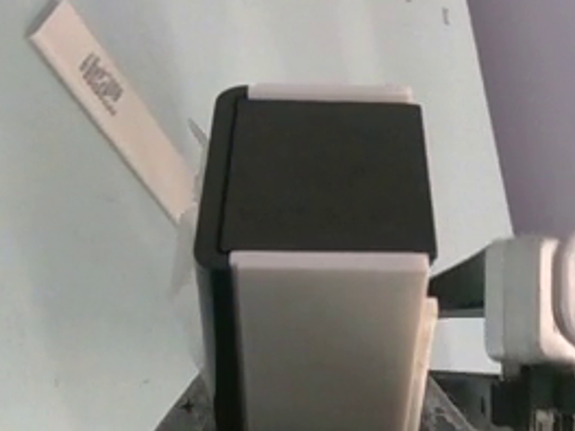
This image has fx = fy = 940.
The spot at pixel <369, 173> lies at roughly 94 mm from the camera.
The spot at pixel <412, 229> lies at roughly 88 mm from the camera.
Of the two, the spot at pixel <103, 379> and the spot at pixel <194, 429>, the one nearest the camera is the spot at pixel <194, 429>.
